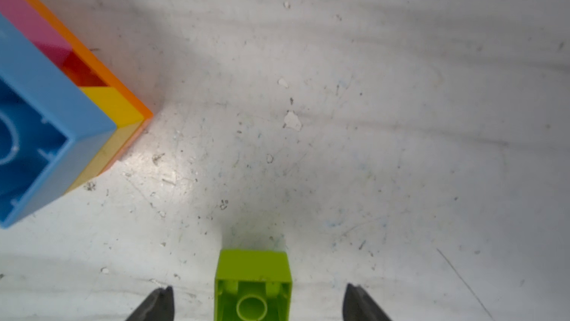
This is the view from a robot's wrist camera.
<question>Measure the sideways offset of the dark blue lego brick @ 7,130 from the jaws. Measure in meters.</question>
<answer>left by 0.069 meters</answer>
